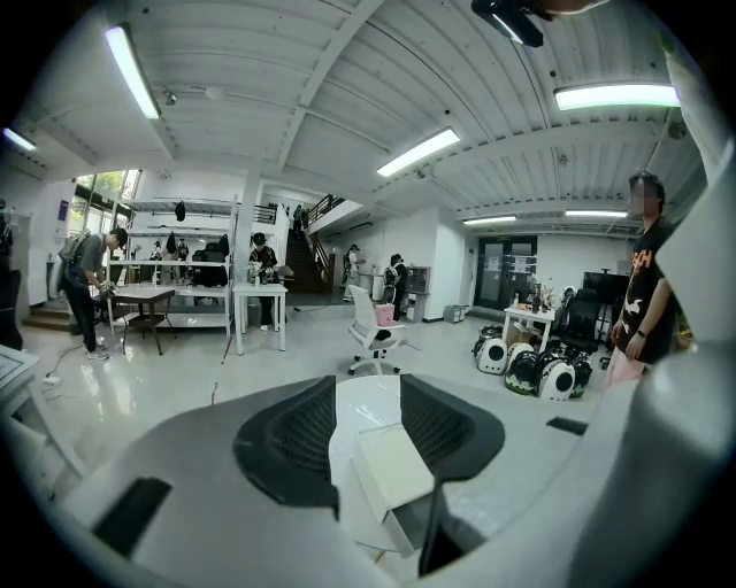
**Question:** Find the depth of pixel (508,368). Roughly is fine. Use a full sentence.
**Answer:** Looking through the camera, pixel (508,368) is about 59 inches away.

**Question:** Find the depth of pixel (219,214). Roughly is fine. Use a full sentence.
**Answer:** Looking through the camera, pixel (219,214) is about 85 inches away.

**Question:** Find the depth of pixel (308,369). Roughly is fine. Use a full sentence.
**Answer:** Looking through the camera, pixel (308,369) is about 66 inches away.

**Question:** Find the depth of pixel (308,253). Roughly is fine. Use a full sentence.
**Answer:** Looking through the camera, pixel (308,253) is about 240 inches away.

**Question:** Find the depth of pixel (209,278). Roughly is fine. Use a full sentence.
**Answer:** Looking through the camera, pixel (209,278) is about 91 inches away.

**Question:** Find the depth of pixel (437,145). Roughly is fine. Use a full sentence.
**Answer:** Looking through the camera, pixel (437,145) is about 58 inches away.

